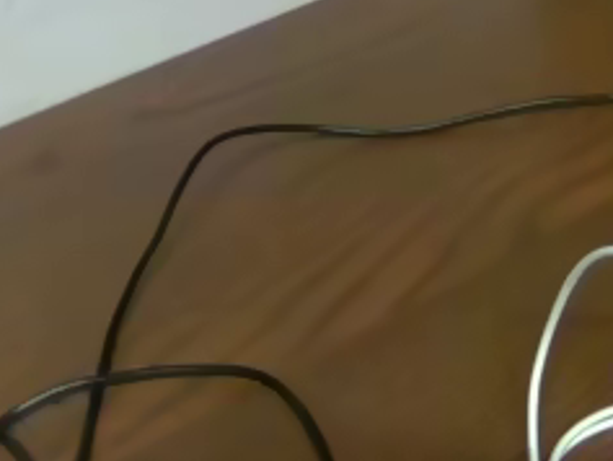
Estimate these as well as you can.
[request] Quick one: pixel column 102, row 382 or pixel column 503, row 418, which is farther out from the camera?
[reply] pixel column 102, row 382
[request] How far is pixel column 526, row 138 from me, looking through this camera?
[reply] 46 centimetres
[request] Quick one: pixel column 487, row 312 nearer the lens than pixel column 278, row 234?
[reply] yes
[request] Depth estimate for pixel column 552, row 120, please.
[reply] 46 centimetres
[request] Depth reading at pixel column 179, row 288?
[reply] 41 centimetres
